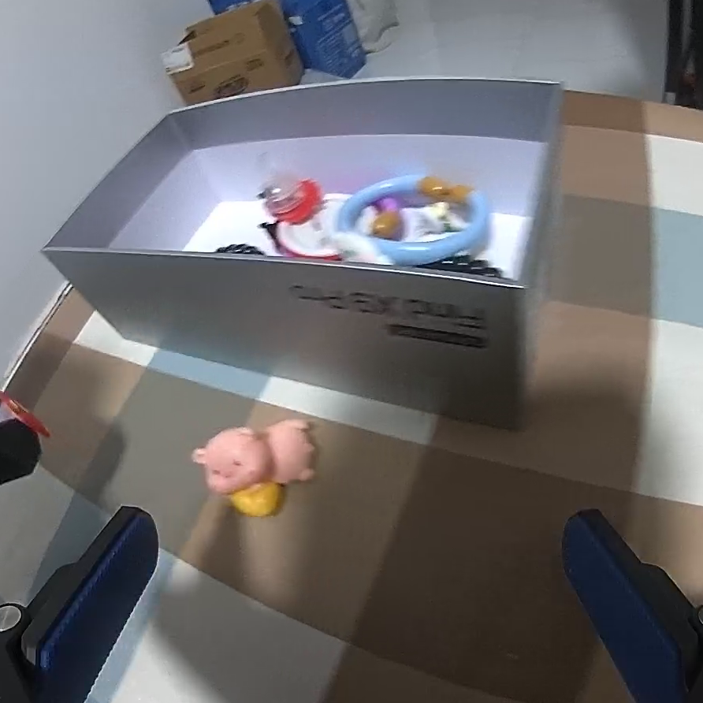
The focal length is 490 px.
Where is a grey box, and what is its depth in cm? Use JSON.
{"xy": [412, 337], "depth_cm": 11.5}
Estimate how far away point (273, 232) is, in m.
0.191
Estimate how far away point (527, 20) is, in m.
1.218
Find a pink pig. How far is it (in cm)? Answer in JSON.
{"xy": [241, 458], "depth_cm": 13.1}
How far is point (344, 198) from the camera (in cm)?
19.7
